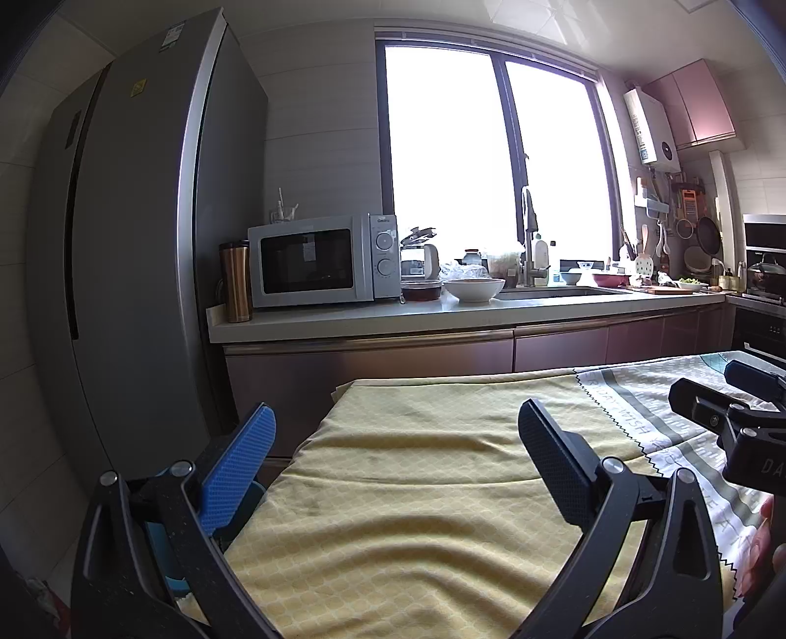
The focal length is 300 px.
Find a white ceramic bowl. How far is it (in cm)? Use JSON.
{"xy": [474, 289], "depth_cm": 81.5}
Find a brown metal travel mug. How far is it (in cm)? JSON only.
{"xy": [237, 282], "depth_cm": 67.3}
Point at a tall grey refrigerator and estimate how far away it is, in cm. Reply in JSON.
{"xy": [141, 246], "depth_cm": 50.2}
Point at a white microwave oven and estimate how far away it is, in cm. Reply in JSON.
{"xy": [318, 265], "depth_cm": 82.6}
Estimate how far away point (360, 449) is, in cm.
31.0
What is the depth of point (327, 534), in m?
0.183
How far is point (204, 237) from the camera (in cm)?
63.7
